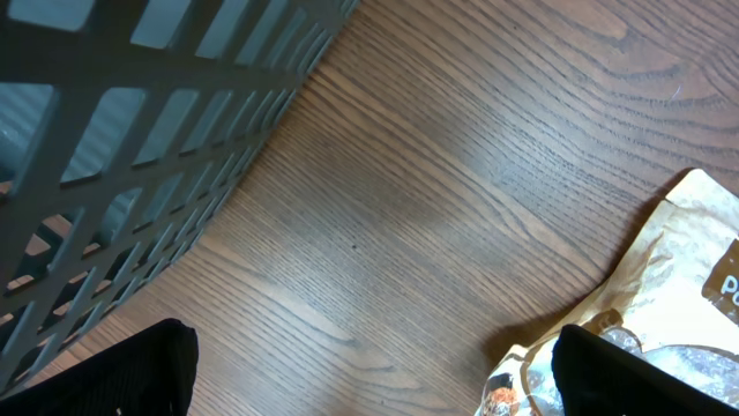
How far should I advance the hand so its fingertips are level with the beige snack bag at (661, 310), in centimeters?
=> 11.0 centimeters
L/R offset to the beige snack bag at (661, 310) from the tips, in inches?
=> right: 7.2 inches
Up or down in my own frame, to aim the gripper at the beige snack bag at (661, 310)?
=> down
